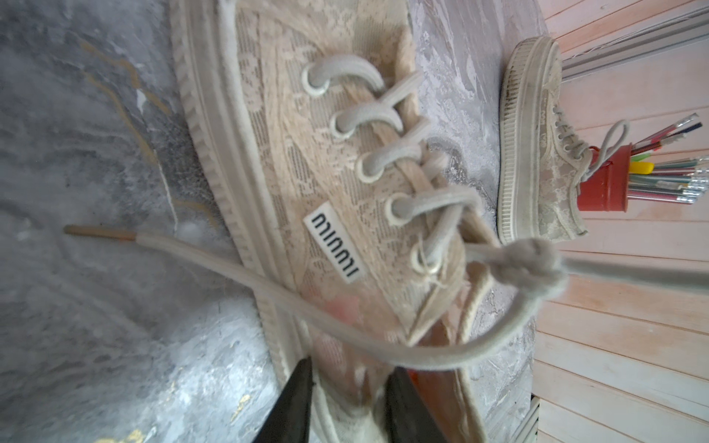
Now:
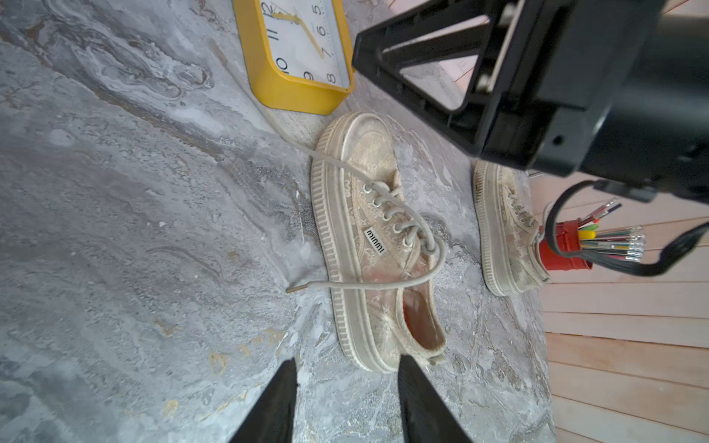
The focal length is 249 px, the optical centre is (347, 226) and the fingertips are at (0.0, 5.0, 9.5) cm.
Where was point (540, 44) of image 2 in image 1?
out of view
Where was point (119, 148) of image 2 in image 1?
out of view
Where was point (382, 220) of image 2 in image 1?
[358, 182]
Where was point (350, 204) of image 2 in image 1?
[262, 134]
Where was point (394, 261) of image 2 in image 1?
[385, 306]
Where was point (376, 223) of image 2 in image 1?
[339, 192]
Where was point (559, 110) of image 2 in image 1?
out of view
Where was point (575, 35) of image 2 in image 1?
out of view
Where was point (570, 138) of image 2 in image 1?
out of view
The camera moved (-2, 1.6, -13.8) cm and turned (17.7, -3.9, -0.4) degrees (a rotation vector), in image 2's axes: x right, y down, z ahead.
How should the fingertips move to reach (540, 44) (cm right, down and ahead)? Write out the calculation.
Same point in image 1: out of view, so can't triangulate
Estimated depth ~ 8.4 cm
Right of the camera ~ 6.6 cm
Down from the camera ~ -5.8 cm
Offset = (right, down, depth) - fingertips = (6.6, -5.8, 8.4) - (0.0, 5.0, 9.5) = (6.6, -10.8, -1.1) cm
Would the fingertips close on that exact spot? no
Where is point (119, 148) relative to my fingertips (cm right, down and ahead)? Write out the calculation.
Same point in image 1: out of view, so can't triangulate
Estimated depth ~ 16.8 cm
Right of the camera ~ -15.4 cm
Down from the camera ~ -5.0 cm
Offset = (right, down, depth) - fingertips = (-15.4, -5.0, 16.8) - (0.0, 5.0, 9.5) = (-15.4, -10.0, 7.3) cm
Would the fingertips close on that exact spot? no
